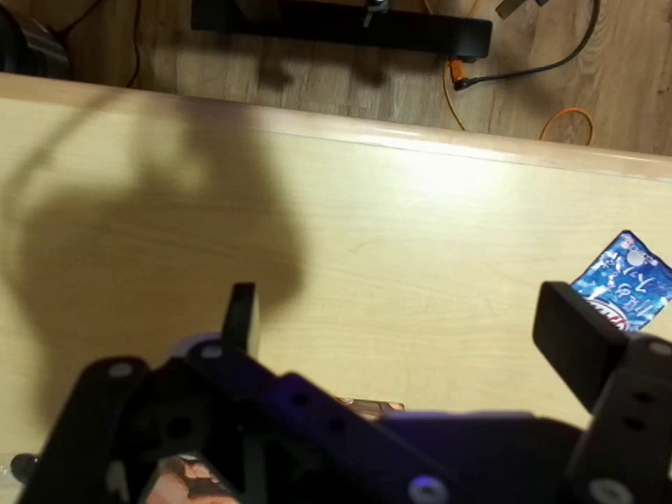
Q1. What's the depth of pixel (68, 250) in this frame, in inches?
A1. Seen from the camera, pixel (68, 250) lies at a depth of 20.5 inches.

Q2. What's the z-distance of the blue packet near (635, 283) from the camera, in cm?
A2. Along the camera's viewing axis, the blue packet near (635, 283) is 53.5 centimetres out.

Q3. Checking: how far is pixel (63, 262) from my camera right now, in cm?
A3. Pixel (63, 262) sits 52.2 centimetres from the camera.

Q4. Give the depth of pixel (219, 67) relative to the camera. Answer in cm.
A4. Pixel (219, 67) lies at roughly 125.3 centimetres from the camera.

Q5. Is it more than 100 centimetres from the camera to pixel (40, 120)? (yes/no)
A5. no

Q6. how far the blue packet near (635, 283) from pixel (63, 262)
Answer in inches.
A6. From the blue packet near (635, 283) to pixel (63, 262) it is 23.1 inches.

